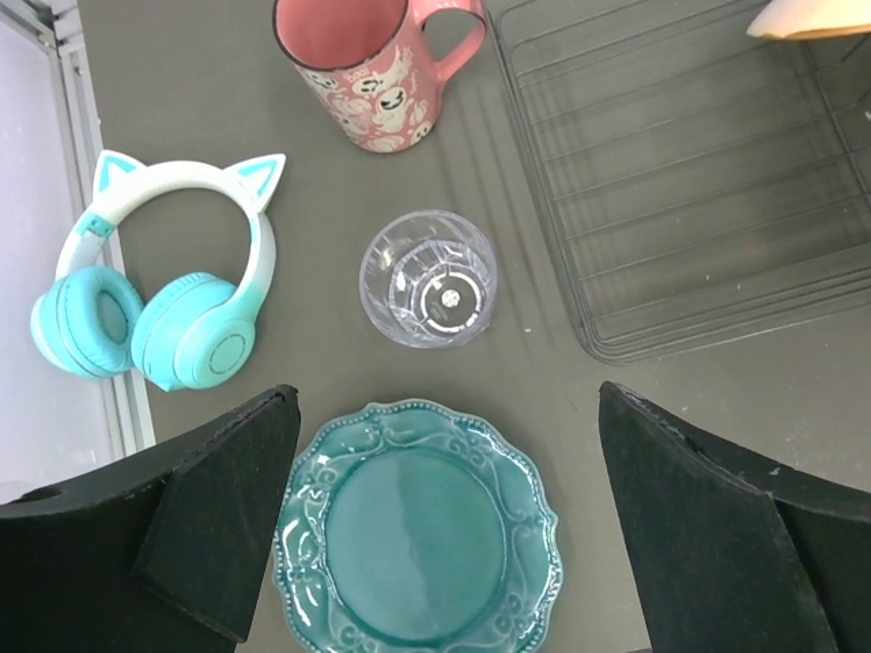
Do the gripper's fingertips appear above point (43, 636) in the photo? yes
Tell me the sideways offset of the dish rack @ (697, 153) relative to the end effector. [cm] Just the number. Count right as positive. +18.2
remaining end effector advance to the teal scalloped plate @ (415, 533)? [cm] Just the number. 4.9
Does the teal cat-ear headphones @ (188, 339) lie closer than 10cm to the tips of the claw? no
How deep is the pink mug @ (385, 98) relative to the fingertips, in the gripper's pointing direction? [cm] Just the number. 26.0
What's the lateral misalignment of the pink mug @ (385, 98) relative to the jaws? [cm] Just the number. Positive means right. -4.1
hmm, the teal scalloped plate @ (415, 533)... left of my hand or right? left
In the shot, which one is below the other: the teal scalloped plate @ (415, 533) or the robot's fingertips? the teal scalloped plate @ (415, 533)
